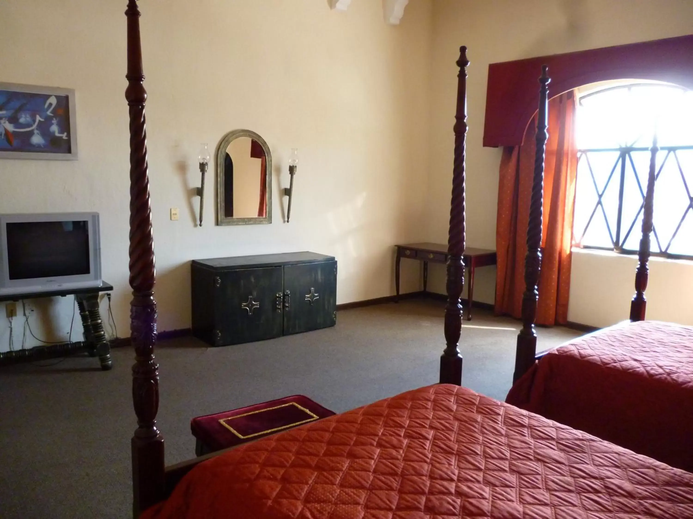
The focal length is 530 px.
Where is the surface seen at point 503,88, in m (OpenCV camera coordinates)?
(1.49, -1.62, 5.06)

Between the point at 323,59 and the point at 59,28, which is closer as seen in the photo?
the point at 59,28

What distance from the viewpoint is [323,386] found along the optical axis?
11.3ft

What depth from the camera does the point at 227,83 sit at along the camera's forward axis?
14.5 ft

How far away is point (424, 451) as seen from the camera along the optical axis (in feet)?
4.78

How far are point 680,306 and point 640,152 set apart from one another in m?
1.32

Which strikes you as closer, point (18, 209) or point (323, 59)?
point (18, 209)

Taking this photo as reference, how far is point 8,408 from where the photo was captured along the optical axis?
9.82 feet

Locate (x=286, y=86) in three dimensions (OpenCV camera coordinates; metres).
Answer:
(-0.54, -1.55, 4.78)

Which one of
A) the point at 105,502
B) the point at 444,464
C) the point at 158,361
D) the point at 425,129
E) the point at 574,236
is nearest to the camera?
the point at 444,464

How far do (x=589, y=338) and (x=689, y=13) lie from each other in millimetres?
2848

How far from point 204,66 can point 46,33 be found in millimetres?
1119

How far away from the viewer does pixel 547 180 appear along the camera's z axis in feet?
16.0

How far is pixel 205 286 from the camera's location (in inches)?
165

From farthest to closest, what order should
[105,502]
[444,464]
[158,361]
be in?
[158,361] > [105,502] > [444,464]

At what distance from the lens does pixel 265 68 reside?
15.2ft

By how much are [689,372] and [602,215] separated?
9.68ft

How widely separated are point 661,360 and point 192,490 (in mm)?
2022

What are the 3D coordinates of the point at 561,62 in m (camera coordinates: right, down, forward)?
(1.85, -1.70, 4.58)

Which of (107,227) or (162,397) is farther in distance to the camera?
(107,227)

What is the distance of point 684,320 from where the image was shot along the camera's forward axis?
4230mm

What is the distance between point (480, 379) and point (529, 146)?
243 centimetres

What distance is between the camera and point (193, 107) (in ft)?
14.0
